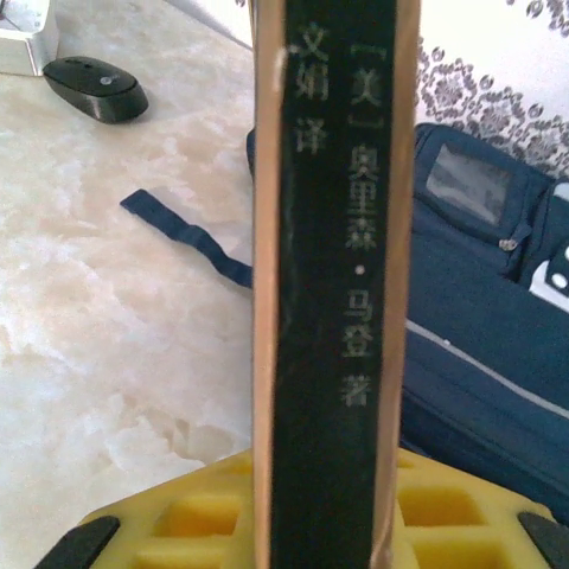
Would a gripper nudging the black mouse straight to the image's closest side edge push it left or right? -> left
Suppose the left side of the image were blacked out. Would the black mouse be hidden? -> yes
